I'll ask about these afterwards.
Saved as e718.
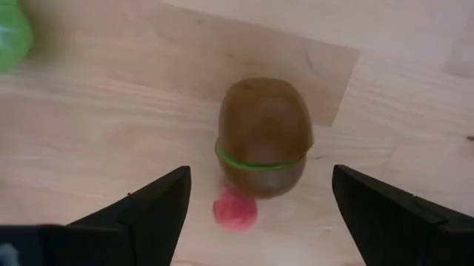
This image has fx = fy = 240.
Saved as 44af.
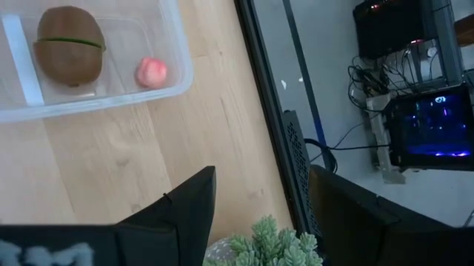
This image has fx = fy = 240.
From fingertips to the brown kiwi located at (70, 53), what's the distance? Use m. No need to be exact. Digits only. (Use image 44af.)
0.19

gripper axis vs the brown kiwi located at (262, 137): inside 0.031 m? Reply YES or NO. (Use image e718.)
YES.

